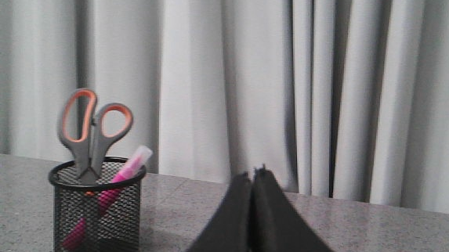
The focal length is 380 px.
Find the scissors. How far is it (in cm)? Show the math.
Location: (88, 167)
Edges: (60, 116), (109, 147)
Size in the image = √((109 − 60)² + (147 − 116)²) = 58 px
True size ≈ 6.1 cm
Depth = focal length × true size / size in the image = 380 × 6.1 / 58 = 40.0 cm
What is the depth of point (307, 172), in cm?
63.6
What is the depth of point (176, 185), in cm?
61.1
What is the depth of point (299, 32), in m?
0.610
